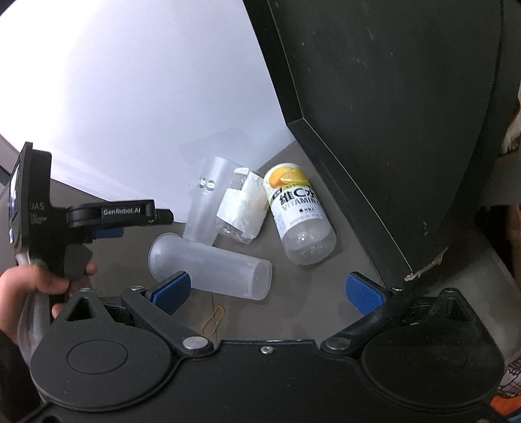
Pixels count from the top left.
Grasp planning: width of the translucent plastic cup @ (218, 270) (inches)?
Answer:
2.3in
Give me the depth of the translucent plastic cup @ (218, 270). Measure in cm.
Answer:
29.5cm
